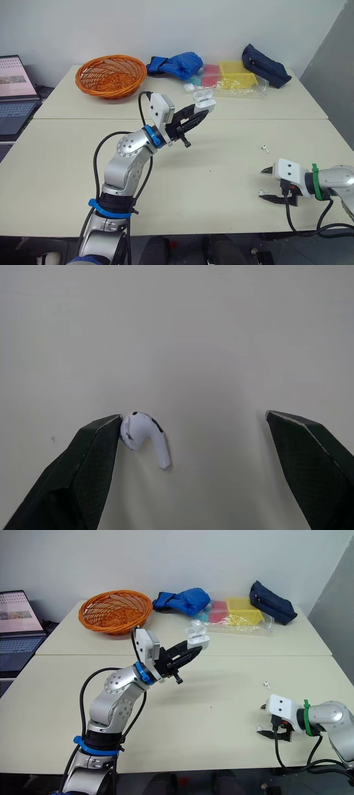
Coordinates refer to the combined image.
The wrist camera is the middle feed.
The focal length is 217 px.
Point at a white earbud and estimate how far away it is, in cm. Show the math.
Position in the image: (145, 433)
Edge pixels: (122, 421), (167, 449)
Apparent span = √((167 − 122)² + (449 − 421)²) = 53 px
Actual span ≈ 2.7 cm
Distance from the camera = focal length × actual span / apparent span = 217 × 2.7 / 53 = 11.1 cm
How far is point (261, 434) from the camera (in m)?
0.120
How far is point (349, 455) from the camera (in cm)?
6.2
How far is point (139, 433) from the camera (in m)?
0.108
